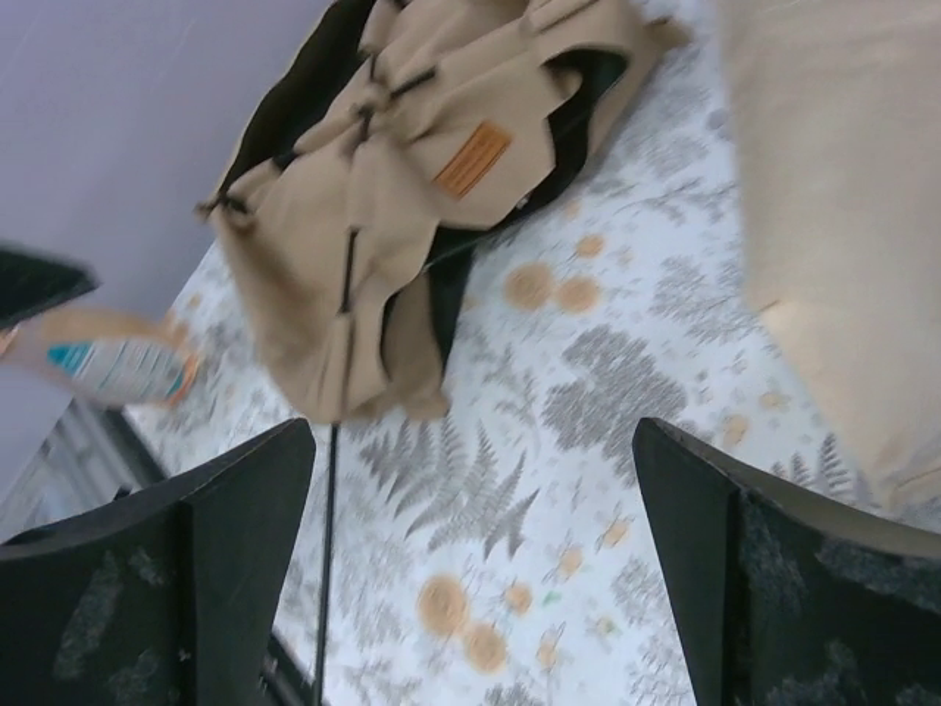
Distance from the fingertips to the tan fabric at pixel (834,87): 39 cm.
